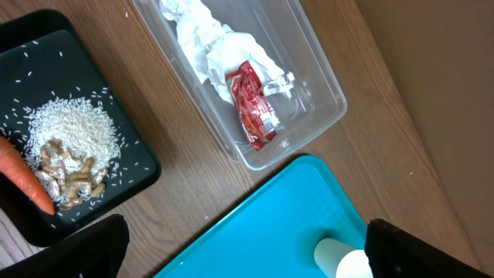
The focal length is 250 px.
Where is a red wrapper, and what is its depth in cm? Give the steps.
Location: (259, 120)
Edge pixels: (236, 71), (268, 140)
Apparent size = sqrt((268 - 236)^2 + (140 - 71)^2) = 76 px
Actual size: about 12.2 cm
Distance from the camera = focal length * actual size / apparent size = 250 * 12.2 / 76 = 40.1 cm
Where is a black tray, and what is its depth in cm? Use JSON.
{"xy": [40, 35], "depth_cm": 34.9}
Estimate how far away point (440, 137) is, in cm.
51.1
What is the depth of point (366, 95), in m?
0.516
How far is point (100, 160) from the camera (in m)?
0.365
